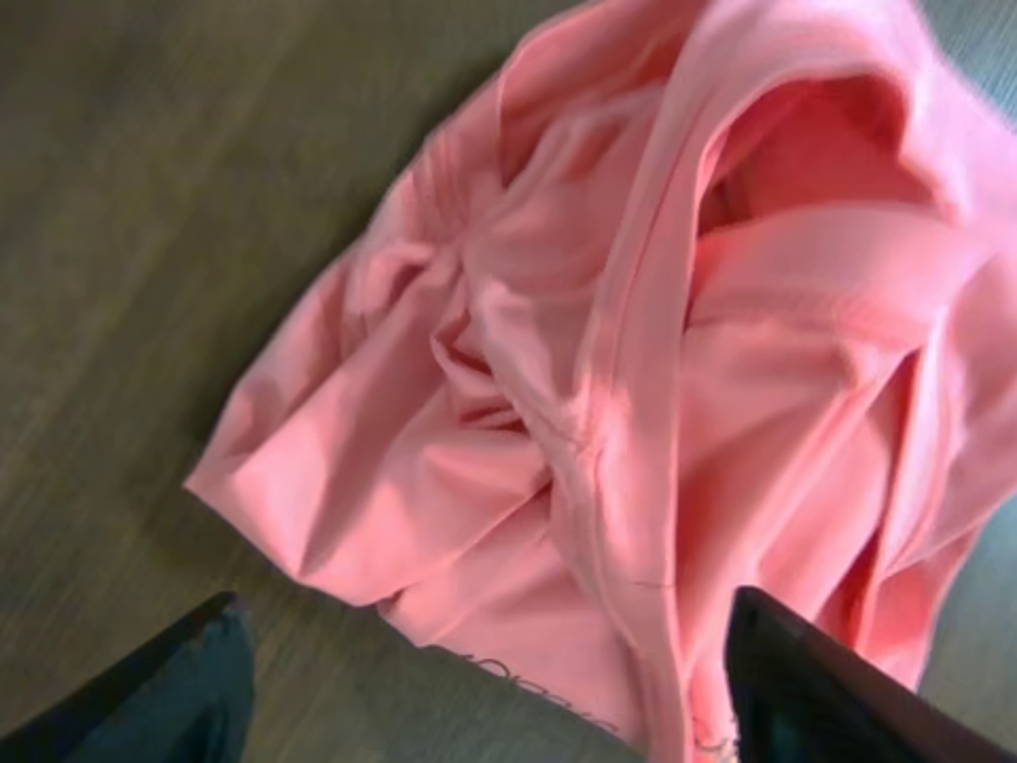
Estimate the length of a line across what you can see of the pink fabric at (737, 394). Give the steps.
Physical span ≈ 19.2 cm
Edges: (421, 152), (959, 564)
Span in the image = √((959 - 421)² + (564 - 152)²) = 678 px
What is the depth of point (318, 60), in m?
0.207
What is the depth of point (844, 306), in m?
0.116
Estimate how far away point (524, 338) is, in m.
0.149
